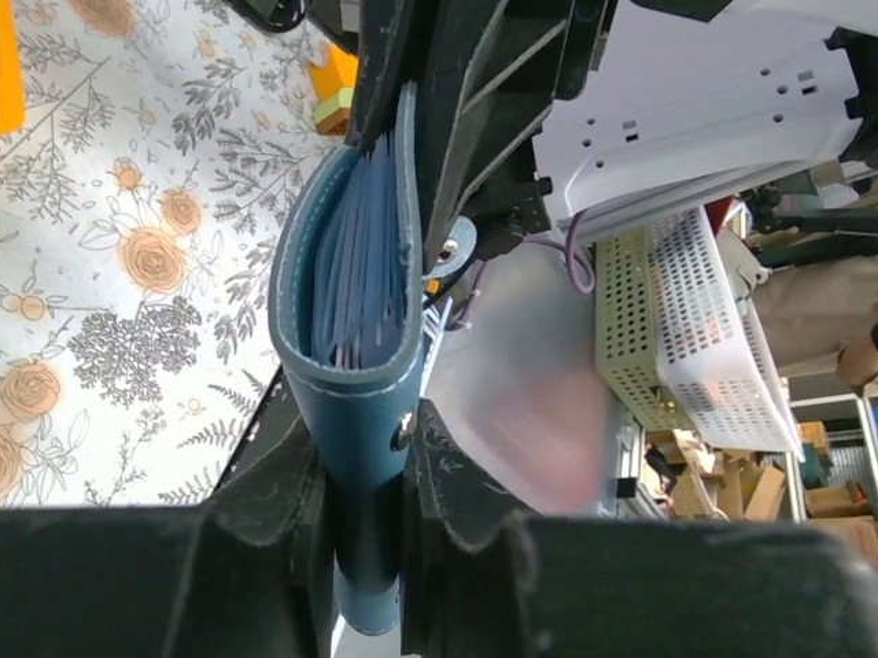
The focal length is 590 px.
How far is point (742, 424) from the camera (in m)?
0.734
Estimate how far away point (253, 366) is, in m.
0.394
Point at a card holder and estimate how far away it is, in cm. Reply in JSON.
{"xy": [347, 280], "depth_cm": 9.4}
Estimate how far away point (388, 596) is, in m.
0.129
